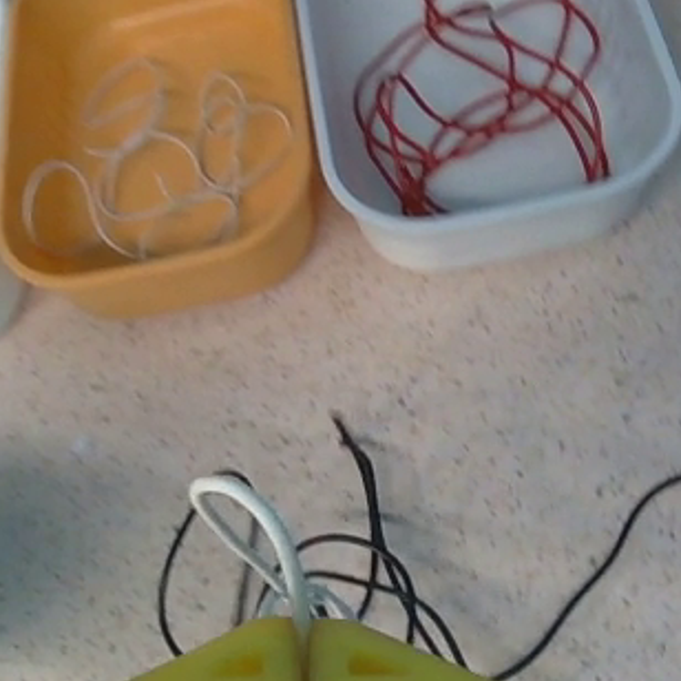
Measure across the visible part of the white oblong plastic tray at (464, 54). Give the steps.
Real size ≈ 16.4 cm
Edges: (310, 93), (648, 8)
Size in pixels = √((648 - 310)² + (93 - 8)²) = 349 px
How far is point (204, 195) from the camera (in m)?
0.48
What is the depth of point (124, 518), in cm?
42.3
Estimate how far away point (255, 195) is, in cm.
48.1
